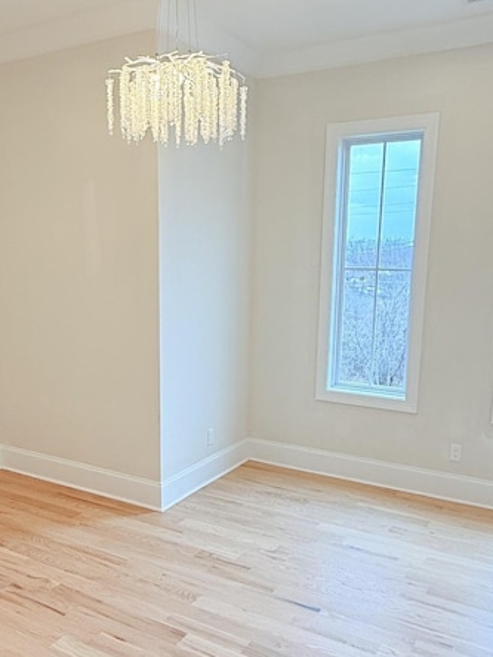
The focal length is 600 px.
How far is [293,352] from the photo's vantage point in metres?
4.39

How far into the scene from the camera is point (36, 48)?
146 inches

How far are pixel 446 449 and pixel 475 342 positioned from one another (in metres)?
0.71

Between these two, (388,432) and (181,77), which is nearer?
(181,77)

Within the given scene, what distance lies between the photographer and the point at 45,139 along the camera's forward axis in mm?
3748

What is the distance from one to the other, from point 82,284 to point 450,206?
7.52 feet

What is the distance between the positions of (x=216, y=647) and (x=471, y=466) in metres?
2.22

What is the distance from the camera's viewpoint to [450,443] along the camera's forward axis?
3.90 meters

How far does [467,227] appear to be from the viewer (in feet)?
12.4

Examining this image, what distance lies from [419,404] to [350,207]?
139cm

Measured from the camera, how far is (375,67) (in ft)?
13.1

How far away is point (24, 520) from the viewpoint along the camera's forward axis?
339 cm

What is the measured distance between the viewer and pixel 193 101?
8.06ft

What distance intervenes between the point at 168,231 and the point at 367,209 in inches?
56.0

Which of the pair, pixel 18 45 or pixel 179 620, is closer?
pixel 179 620

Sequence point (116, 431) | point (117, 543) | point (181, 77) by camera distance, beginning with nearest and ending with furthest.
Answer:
point (181, 77), point (117, 543), point (116, 431)

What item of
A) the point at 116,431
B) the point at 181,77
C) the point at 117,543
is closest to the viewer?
the point at 181,77

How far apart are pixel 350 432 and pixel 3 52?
3.33 meters

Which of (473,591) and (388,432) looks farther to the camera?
(388,432)

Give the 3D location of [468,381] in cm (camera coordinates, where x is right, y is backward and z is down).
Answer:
(137, -383, 34)

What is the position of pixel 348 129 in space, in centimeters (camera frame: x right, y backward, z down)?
(64, -408, -126)

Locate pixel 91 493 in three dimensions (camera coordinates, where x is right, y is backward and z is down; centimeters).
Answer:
(-102, -382, 109)

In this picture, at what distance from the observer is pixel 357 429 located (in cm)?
420
